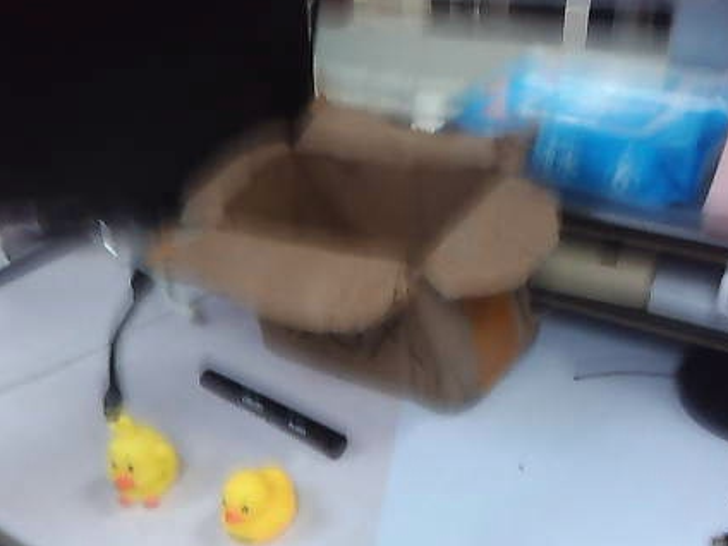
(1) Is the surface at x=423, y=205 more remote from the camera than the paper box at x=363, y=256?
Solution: Yep.
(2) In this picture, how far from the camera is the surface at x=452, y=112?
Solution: 63.3 centimetres.
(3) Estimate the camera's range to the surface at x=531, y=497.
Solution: 48.0 centimetres.
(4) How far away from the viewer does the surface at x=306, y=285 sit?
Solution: 48.7 centimetres.
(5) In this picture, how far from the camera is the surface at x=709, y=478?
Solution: 48.5 centimetres.
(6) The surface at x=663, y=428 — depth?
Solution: 52.8 centimetres.
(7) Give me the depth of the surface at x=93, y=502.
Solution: 50.2 centimetres.
